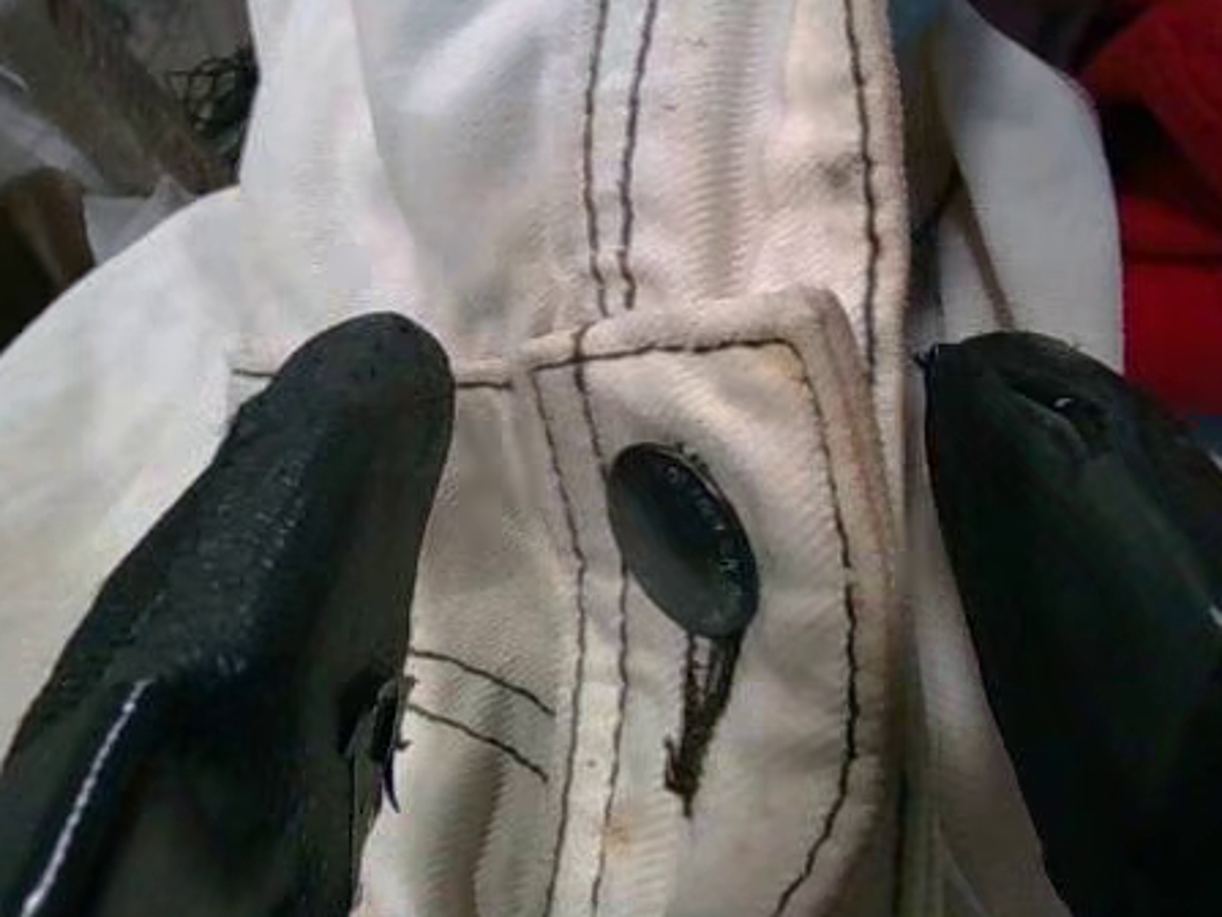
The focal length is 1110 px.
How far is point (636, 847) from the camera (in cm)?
9.6
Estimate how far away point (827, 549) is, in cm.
8.4
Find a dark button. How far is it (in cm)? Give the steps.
Pixel: (677, 528)
Edges: (634, 444), (730, 637)
Size in the image = sqrt((730 - 634)^2 + (637 - 444)^2) = 216 px
Actual size: about 1.8 cm
Depth = focal length * actual size / size in the image = 1110 * 1.8 / 216 = 9.2 cm
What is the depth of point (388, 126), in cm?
13.4
